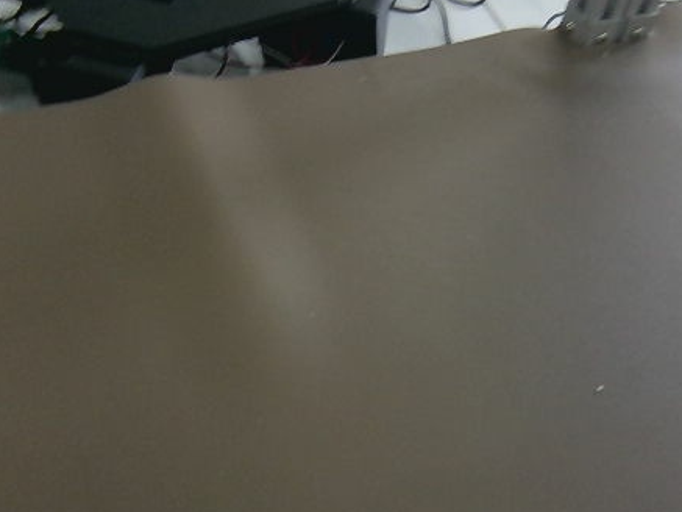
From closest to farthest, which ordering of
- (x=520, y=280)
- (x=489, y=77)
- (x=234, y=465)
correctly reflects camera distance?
1. (x=234, y=465)
2. (x=520, y=280)
3. (x=489, y=77)

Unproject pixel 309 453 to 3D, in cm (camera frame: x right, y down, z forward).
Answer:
(-1.5, 9.3, 33.9)

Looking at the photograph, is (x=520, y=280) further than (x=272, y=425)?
Yes

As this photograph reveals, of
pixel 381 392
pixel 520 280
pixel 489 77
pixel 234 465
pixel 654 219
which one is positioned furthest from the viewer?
pixel 489 77

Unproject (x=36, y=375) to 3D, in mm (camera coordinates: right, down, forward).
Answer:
(-145, 57, 345)

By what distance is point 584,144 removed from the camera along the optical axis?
1.467ft

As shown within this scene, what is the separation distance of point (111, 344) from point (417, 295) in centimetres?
15.8

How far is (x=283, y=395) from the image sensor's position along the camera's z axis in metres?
0.352

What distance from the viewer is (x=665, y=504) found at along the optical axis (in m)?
0.344

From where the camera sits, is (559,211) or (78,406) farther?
(559,211)

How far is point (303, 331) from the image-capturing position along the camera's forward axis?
0.369 metres

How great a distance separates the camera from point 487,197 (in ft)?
1.380

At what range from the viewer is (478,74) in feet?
1.534

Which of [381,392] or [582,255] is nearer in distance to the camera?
[381,392]

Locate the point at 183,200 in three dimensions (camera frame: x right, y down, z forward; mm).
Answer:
(-87, -30, 401)

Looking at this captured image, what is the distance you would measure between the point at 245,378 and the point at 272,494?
2.25 inches

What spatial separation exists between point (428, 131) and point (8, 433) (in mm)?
280

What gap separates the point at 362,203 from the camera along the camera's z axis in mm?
411

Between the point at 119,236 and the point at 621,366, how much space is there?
0.895 ft

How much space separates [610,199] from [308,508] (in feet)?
0.821

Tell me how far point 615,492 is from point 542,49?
0.286 meters

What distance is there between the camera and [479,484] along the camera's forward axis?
34.0cm

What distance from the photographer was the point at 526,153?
17.30 inches
